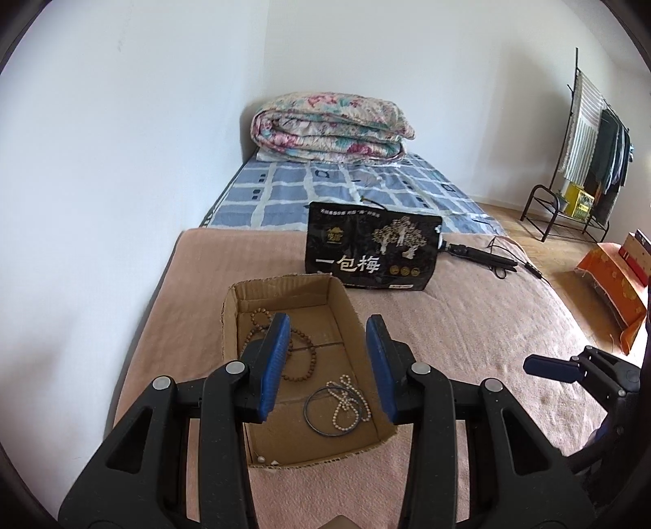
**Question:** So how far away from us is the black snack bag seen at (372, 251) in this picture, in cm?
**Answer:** Roughly 42.8 centimeters.

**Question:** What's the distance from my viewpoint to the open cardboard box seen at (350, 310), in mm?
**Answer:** I'd estimate 341 millimeters.

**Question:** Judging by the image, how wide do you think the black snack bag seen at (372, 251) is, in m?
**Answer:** My estimate is 0.144 meters.

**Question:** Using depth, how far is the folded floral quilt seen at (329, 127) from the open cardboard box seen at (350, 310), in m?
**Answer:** Estimated: 0.919 meters.

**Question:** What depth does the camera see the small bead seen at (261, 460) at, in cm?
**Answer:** Roughly 20.6 centimeters.

